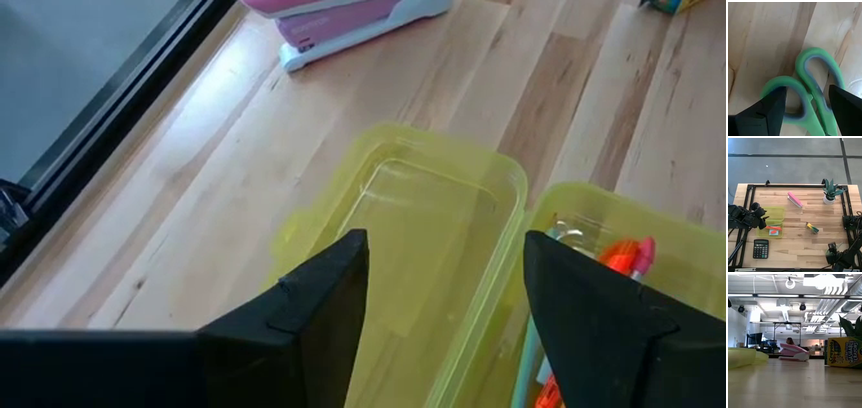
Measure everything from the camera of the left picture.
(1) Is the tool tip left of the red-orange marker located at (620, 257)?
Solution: Yes.
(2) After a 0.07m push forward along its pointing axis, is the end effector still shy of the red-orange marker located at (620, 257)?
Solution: Yes.
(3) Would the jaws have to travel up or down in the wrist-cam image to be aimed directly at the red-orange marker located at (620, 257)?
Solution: Move the hand down.
